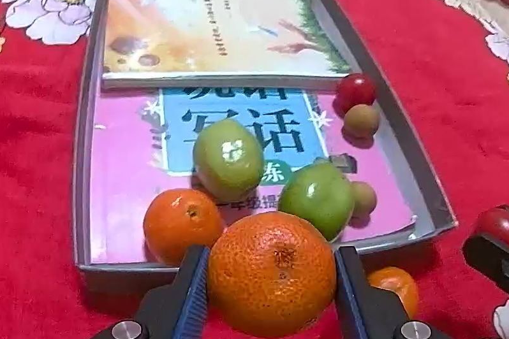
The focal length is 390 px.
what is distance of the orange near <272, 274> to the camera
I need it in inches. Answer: 3.9 in
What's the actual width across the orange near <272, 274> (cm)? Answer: 3.6 cm
